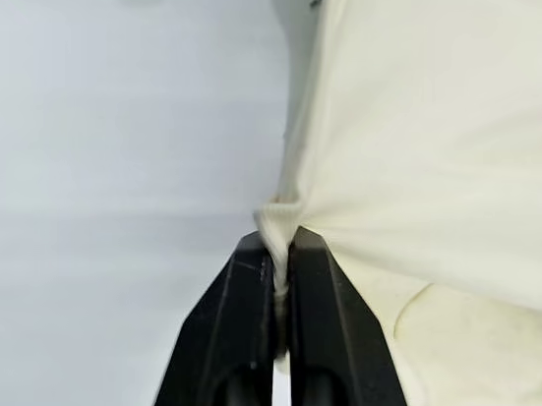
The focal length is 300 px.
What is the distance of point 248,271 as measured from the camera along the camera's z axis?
0.218ft

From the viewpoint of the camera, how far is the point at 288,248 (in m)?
0.073

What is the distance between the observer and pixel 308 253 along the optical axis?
70mm

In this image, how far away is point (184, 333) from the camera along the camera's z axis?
0.061 metres

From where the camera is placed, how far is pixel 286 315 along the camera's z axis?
6.7 centimetres
